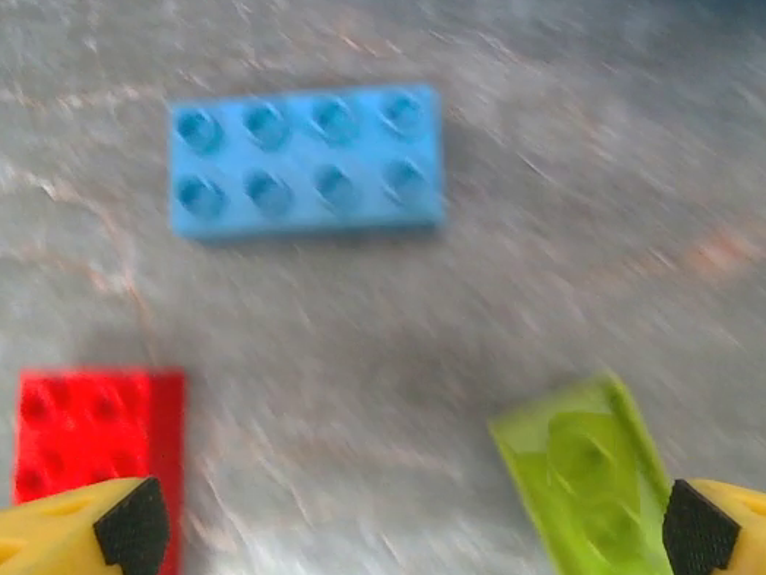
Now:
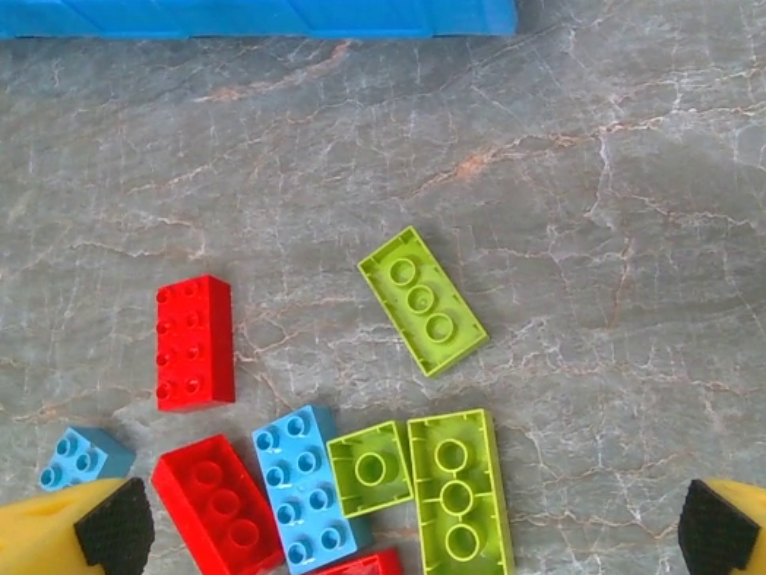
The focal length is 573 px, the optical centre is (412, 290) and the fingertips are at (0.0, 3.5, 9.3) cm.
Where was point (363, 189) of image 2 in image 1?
[495, 241]
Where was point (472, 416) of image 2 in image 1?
out of view
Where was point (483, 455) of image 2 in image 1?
out of view
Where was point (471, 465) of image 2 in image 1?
out of view
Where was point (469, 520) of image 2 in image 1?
out of view
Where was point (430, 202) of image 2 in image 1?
[632, 310]
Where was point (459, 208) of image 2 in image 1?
[688, 339]
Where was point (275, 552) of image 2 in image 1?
out of view
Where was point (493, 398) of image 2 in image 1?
out of view
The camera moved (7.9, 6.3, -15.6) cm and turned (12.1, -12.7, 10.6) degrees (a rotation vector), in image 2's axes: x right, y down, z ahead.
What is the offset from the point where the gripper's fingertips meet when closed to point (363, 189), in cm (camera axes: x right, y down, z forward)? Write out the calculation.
Match in image 1: (495, 241)
Lens distortion: small
With the camera's turn undone = (495, 241) rotated by (-12.1, 12.7, -10.6) degrees = (631, 335)
Shift in x = 631 - 363 = 268 px
Pixels from centre = 631 - 412 = 219 px
Depth = (focal length * move right - pixels from centre * move ahead) / shift = (573 * 7.9 - 219 * (-15.6)) / 268 = (4526.7 - (-3416.4)) / 268 = 7943.1 / 268 = 29.6 cm
Right of the camera = (x - centre x) * depth / focal length = (363 - 412) * 29.6 / 573 = -2.5 cm
Down from the camera = (y - centre y) * depth / focal length = (189 - 290) * 29.6 / 573 = -5.2 cm
From the fingertips = (right, down, depth) - fingertips = (-2.5, -5.2, 29.6) - (0.0, 3.5, 9.3) = (-2.5, -8.7, 20.3) cm
Between the fingers? no
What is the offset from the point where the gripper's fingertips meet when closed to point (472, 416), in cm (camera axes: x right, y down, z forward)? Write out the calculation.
Match in image 1: out of view, so can't triangulate
Depth by eye ~ 23.0 cm
Right of the camera = (x - centre x) * depth / focal length = (472 - 412) * 23.0 / 573 = 2.4 cm
Down from the camera = (y - centre y) * depth / focal length = (416 - 290) * 23.0 / 573 = 5.1 cm
From the fingertips = (right, down, depth) - fingertips = (2.4, 5.1, 23.0) - (0.0, 3.5, 9.3) = (2.4, 1.6, 13.7) cm
Between the fingers? no
